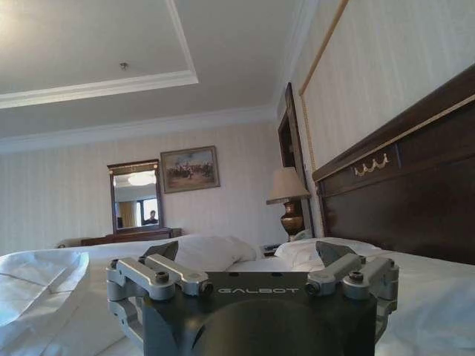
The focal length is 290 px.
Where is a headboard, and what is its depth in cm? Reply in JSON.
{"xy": [396, 193], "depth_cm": 118.7}
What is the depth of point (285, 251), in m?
1.920
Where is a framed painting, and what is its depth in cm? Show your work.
Position in the image: (190, 168)
Endpoints: (163, 173), (217, 166)
Span in pixels = sqrt((217 - 163)^2 + (173 - 166)^2) = 54 px
Physical span: about 76.8 cm
Distance from the camera = focal length * physical span / span in pixels = 290 * 76.8 / 54 = 412.4 cm
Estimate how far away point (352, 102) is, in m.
1.589
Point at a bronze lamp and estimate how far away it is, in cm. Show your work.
Position in the image: (289, 189)
Endpoints: (274, 174), (302, 222)
Span in pixels = sqrt((302 - 274)^2 + (222 - 174)^2) = 56 px
Physical span: about 51.9 cm
Distance from the camera = focal length * physical span / span in pixels = 290 * 51.9 / 56 = 268.8 cm
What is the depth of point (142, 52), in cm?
281.7
